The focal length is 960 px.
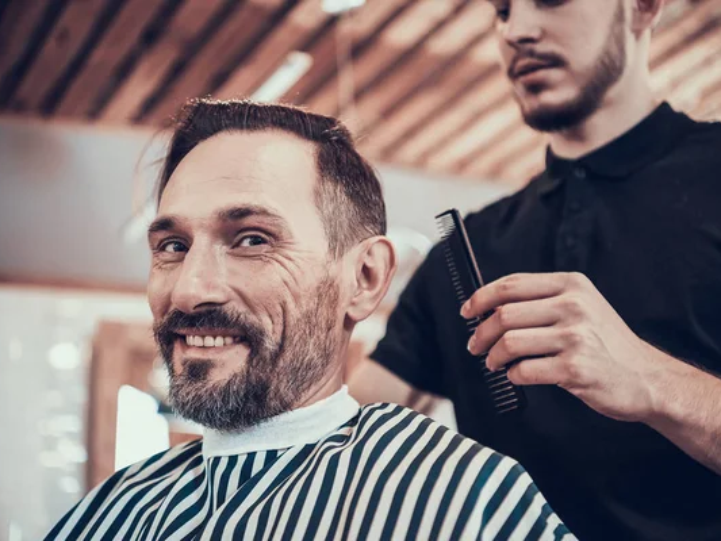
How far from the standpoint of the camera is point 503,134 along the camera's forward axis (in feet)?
18.0

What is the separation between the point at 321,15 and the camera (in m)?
4.21

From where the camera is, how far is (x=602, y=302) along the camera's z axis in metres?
1.21

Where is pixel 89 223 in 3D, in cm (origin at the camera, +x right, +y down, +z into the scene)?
(-149, -26, 529)

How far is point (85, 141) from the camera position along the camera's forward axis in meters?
5.31

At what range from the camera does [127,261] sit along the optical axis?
5.27 m

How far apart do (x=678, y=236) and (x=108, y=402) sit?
12.7 ft

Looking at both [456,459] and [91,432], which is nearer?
[456,459]

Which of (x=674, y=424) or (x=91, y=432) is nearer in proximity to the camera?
(x=674, y=424)

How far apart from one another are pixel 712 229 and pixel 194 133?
847 millimetres

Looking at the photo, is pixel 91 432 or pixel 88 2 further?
pixel 91 432

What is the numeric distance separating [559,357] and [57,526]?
871 millimetres

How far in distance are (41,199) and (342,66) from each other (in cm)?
183

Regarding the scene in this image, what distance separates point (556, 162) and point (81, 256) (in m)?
3.95

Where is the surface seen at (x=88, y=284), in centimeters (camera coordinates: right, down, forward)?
(-148, 8, 520)

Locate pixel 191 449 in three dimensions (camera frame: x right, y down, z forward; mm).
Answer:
(-280, 297, 1589)

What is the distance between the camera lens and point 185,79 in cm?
467

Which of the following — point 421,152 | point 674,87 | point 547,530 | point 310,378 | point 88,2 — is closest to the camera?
point 547,530

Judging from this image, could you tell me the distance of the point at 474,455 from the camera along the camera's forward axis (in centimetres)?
121

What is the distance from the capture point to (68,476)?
15.9ft

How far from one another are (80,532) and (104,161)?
4.09 metres

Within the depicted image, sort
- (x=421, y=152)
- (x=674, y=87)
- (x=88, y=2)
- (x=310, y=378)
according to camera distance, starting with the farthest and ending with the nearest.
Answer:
(x=421, y=152)
(x=674, y=87)
(x=88, y=2)
(x=310, y=378)

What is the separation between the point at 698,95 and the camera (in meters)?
4.58
